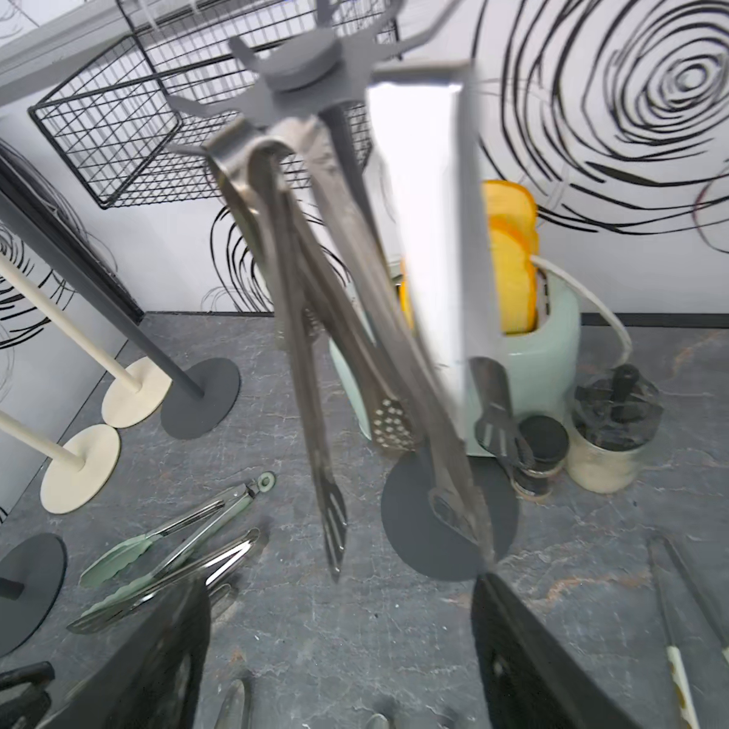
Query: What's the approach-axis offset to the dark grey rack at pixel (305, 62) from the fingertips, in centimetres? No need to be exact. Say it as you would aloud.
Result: Nine centimetres
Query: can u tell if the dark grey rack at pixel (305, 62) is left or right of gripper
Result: Left
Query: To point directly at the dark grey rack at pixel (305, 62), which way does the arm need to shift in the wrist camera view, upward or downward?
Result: Up
